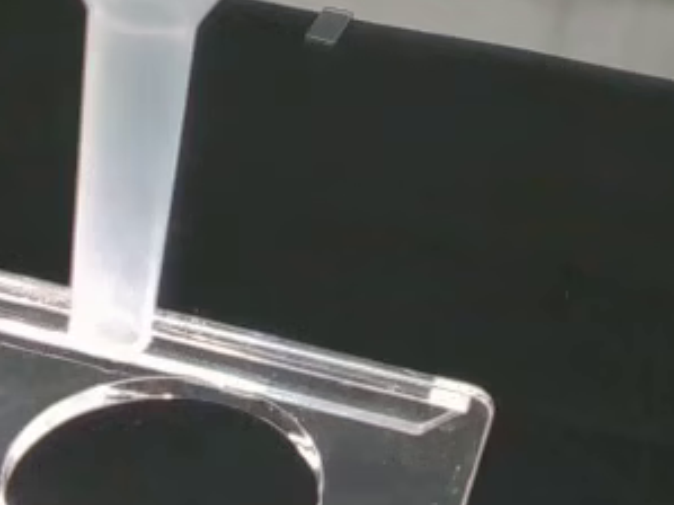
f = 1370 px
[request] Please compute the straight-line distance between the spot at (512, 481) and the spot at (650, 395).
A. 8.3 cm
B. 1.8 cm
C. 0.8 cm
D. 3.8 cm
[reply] A
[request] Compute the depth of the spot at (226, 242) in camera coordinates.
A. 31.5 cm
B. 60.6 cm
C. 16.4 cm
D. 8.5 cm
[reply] B
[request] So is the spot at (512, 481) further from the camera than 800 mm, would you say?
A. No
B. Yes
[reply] A
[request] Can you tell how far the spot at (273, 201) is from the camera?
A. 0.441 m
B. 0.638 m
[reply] B
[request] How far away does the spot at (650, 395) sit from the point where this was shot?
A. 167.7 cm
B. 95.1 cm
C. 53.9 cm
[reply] C
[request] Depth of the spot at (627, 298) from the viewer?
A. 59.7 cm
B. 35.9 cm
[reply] A
